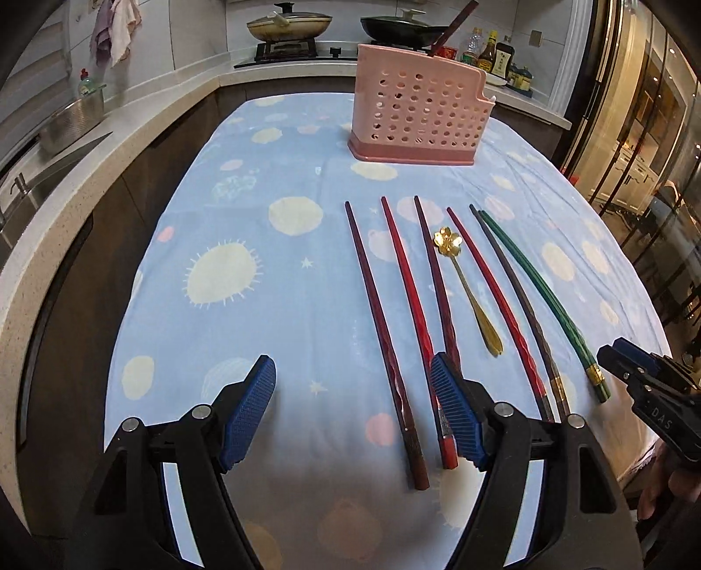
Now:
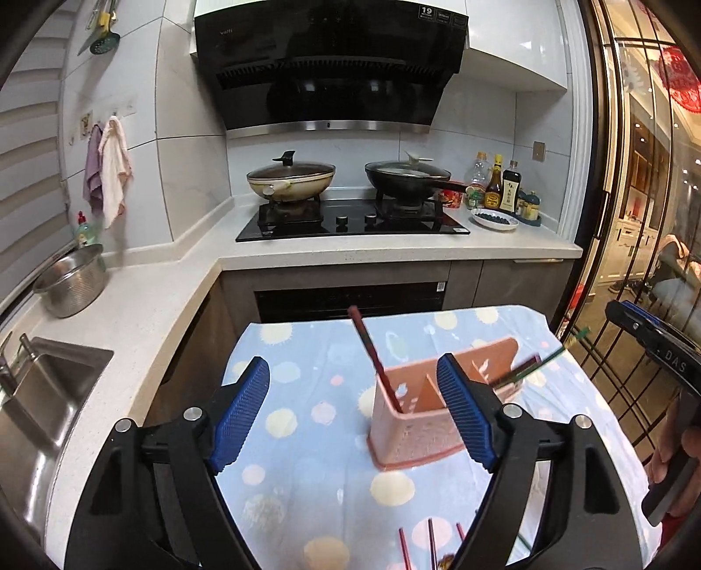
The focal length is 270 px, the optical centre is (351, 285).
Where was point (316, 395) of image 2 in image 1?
[302, 123]
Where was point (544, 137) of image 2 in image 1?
[541, 27]
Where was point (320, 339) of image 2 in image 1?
[309, 101]
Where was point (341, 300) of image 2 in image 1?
hidden
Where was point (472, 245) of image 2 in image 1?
hidden
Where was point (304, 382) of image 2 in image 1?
[291, 119]
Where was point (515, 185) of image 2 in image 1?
[507, 56]
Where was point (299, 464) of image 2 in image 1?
[278, 154]
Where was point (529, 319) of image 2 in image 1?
[510, 131]
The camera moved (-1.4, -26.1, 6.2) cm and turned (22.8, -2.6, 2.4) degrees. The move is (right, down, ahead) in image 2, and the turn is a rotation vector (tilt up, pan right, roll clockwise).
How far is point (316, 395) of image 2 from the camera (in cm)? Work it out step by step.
Match in image 1: (302, 123)
Lens distortion: too large to triangulate
Depth ≈ 38.9 cm
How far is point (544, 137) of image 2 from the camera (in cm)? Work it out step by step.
Match in image 1: (541, 27)
Lens distortion: too large to triangulate
Depth ≈ 88.6 cm
